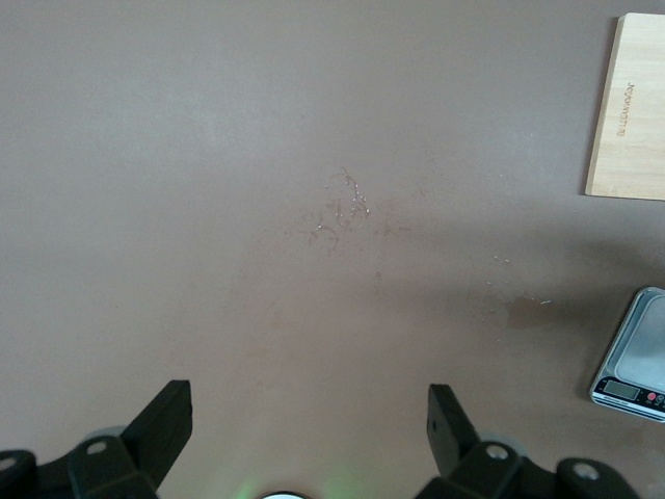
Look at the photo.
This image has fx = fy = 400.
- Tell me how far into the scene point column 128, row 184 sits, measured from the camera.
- approximately 0.583 m
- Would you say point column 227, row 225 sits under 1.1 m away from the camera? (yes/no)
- yes
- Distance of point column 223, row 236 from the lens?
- approximately 0.600 m
